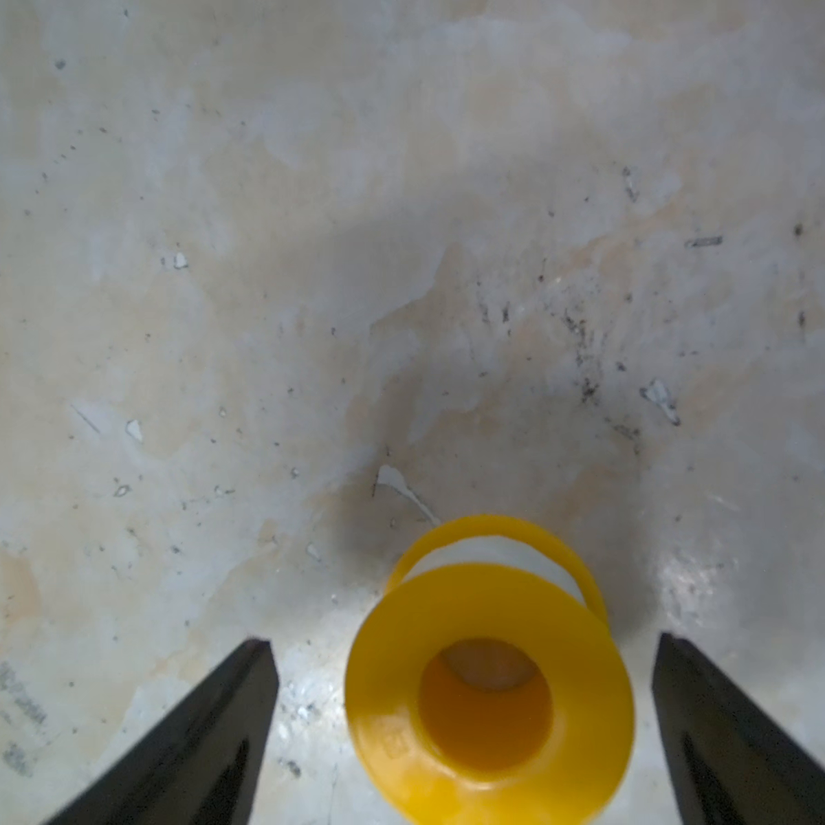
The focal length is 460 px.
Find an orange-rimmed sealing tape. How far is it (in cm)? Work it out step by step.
Pixel: (520, 754)
Endpoints: (347, 669), (625, 669)
Apparent size = 625 - 347 = 278 px
Actual size ≈ 5.4 cm
Depth = focal length · actual size / apparent size = 460 · 5.4 / 278 = 8.9 cm
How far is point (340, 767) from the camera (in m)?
0.123
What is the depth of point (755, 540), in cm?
10.7
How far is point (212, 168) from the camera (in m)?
0.115
